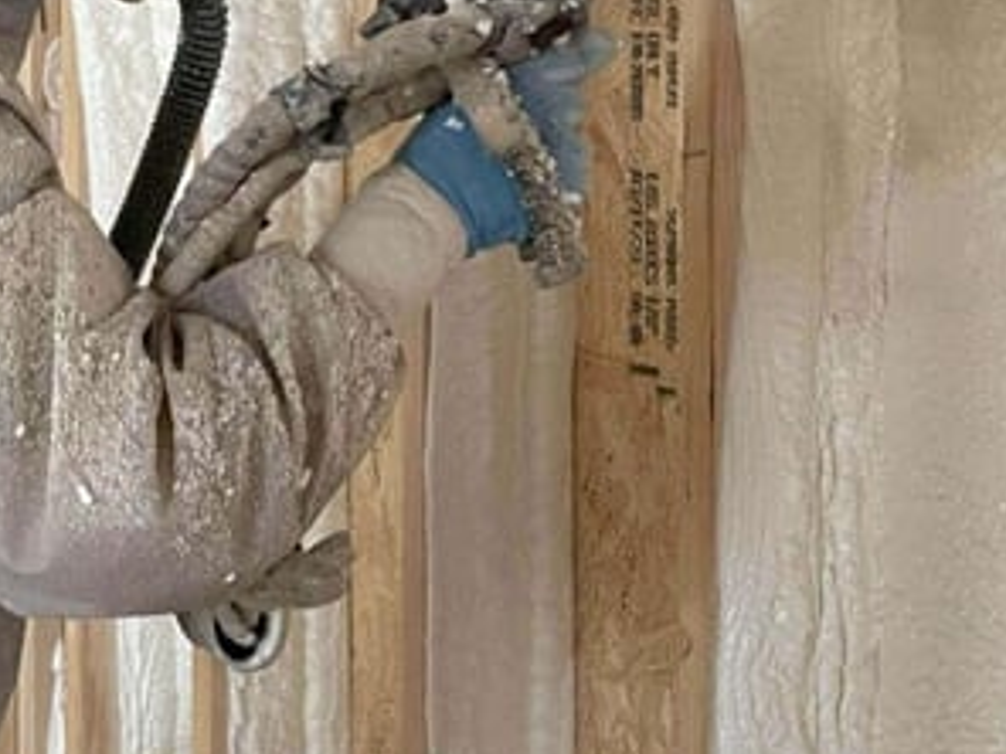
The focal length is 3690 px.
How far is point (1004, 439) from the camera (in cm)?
257.3
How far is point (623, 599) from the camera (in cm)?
278.3
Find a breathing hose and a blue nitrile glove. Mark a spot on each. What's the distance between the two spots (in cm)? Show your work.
Breathing hose: pixel (175, 120), depth ≈ 251.9 cm
Blue nitrile glove: pixel (484, 171), depth ≈ 239.3 cm
Gap across the image ≈ 21.2 cm
Depth gap = 251.9 − 239.3 = 12.6 cm
Distance = √(gap across the image² + depth gap²) = √(21.2² + 12.6²) = 24.7 cm
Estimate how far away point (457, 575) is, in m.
2.871
